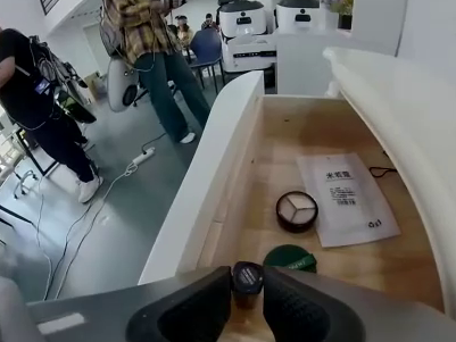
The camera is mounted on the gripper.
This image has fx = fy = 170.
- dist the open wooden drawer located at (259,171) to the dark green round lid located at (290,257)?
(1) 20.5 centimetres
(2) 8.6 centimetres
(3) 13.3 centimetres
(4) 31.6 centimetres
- 3
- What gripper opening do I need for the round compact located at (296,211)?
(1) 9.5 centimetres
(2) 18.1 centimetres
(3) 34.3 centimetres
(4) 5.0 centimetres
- 4
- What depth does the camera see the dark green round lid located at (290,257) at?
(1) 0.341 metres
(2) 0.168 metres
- 2
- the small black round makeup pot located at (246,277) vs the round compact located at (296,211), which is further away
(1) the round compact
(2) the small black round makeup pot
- 1
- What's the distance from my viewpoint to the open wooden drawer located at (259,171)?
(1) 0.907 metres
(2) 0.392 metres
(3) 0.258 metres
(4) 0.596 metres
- 3
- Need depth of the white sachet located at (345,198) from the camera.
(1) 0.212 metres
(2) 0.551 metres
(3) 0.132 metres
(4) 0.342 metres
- 1
